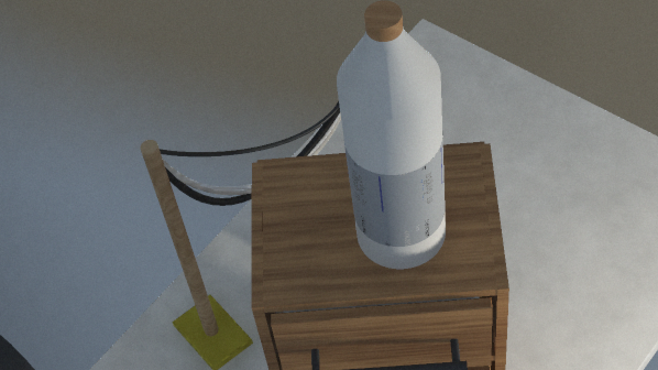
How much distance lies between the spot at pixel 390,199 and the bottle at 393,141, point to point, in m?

0.09 m

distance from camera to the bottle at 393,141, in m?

1.08 m

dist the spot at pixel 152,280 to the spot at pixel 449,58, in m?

1.00 m

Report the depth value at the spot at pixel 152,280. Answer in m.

2.80 m

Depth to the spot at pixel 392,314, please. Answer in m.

1.23 m

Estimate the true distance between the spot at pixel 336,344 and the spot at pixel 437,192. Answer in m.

0.20 m

